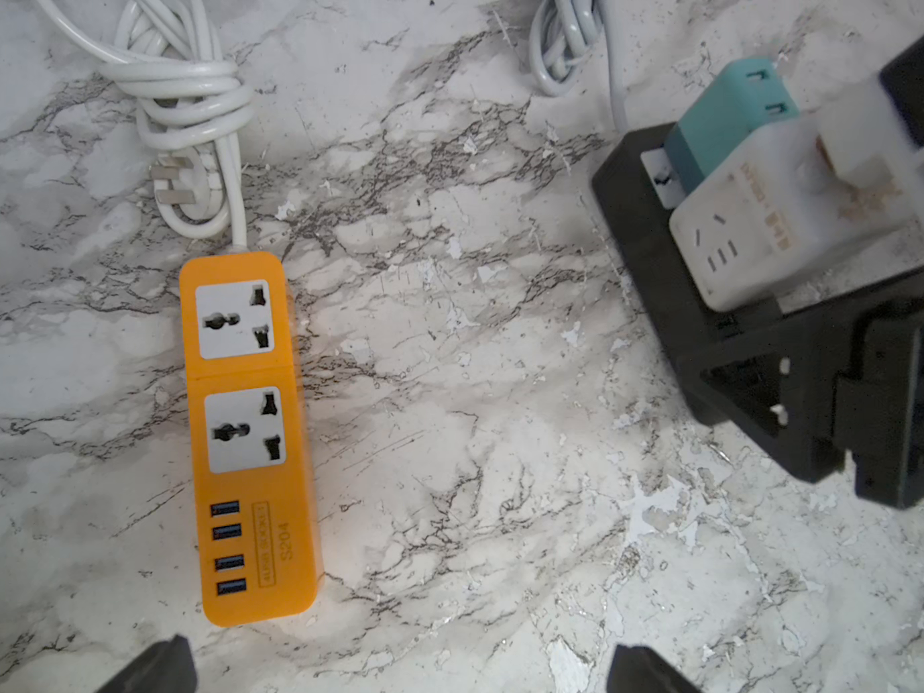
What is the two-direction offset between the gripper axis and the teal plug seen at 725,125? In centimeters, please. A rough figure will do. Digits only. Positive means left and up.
(-15, 10)
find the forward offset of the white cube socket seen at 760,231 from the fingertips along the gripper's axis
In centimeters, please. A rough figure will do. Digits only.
13
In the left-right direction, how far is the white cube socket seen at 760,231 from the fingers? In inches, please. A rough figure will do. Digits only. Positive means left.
-6
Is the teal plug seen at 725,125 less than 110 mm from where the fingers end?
No.
